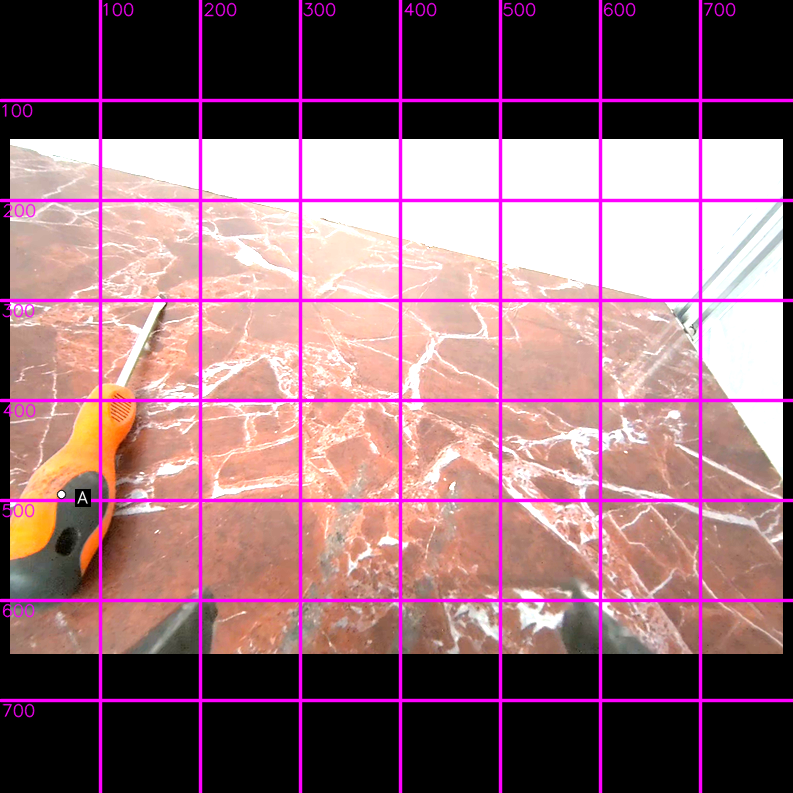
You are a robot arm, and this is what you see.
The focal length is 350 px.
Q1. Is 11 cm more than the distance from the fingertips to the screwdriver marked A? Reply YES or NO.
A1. NO

